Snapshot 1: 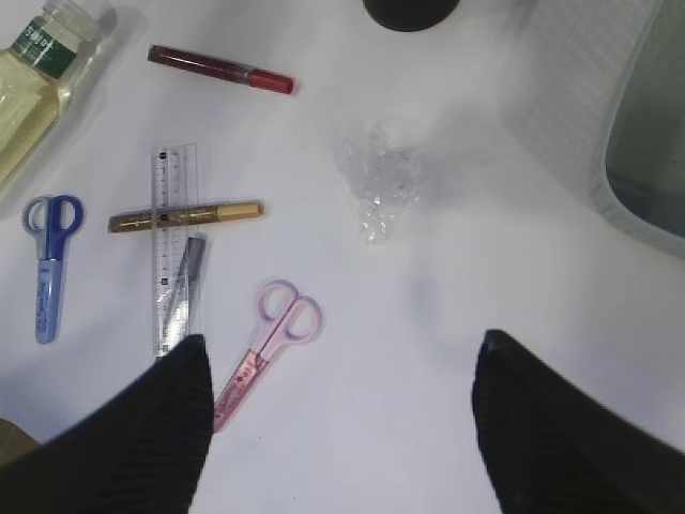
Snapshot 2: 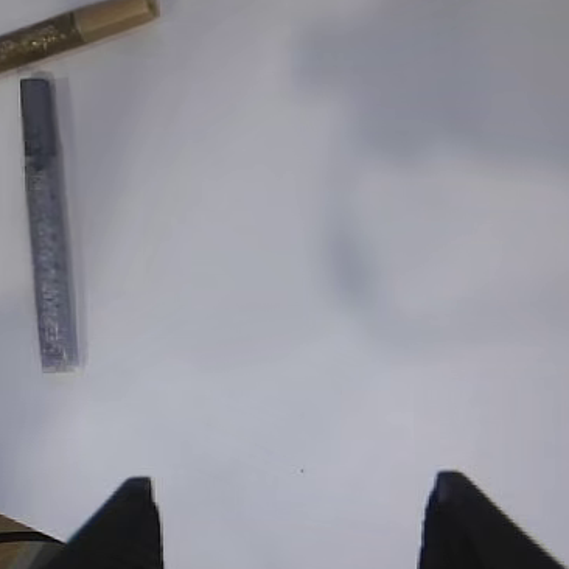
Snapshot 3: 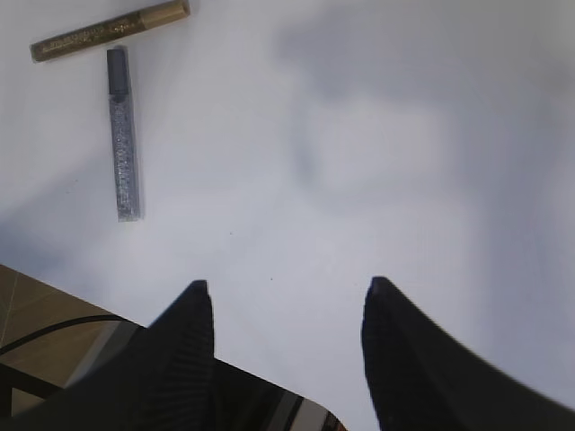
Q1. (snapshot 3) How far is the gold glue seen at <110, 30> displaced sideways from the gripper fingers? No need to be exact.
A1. 124 millimeters left

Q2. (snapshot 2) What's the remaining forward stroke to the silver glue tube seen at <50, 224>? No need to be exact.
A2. 237 millimeters

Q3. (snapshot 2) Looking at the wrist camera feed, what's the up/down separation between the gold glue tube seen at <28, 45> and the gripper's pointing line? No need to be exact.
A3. 50 millimeters up

